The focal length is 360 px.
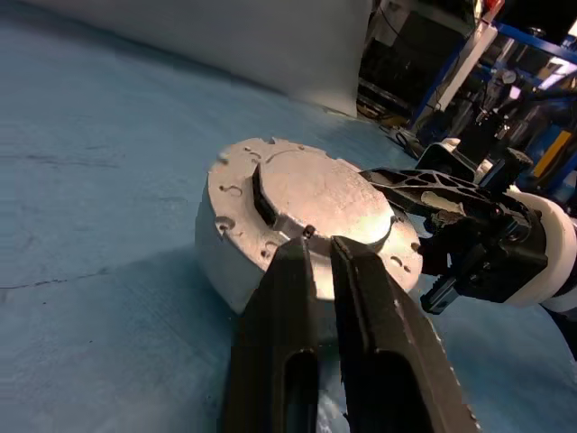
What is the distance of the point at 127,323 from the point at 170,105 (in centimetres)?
29.5

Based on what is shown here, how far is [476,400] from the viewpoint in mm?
190

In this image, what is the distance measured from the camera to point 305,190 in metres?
0.128

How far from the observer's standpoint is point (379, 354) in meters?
0.060

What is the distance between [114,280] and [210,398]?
0.205 feet

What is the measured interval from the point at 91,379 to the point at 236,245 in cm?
6.1

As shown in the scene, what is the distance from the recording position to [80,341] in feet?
0.382

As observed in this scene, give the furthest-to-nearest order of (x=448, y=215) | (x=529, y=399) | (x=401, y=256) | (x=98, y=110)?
(x=98, y=110) > (x=529, y=399) > (x=448, y=215) > (x=401, y=256)

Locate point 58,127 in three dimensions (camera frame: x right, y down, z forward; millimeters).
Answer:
(-149, -60, 224)

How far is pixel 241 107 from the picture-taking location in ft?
1.607

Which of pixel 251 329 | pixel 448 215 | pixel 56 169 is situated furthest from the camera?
pixel 56 169

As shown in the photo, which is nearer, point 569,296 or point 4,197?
point 4,197

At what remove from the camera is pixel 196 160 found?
0.281m

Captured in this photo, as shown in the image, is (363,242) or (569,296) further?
(569,296)

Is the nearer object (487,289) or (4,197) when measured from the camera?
(4,197)

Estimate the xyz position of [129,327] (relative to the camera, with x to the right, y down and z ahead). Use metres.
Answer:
(-0.059, 0.040, 0.129)

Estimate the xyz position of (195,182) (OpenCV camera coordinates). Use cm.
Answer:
(-6.7, -2.6, 24.9)

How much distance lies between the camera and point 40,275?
0.425 ft

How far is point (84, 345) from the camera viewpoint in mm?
116

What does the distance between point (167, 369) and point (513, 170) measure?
7.58 inches

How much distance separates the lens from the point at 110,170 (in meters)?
0.210

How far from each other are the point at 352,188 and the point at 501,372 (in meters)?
0.179

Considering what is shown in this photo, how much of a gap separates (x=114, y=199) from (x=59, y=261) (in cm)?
5.7
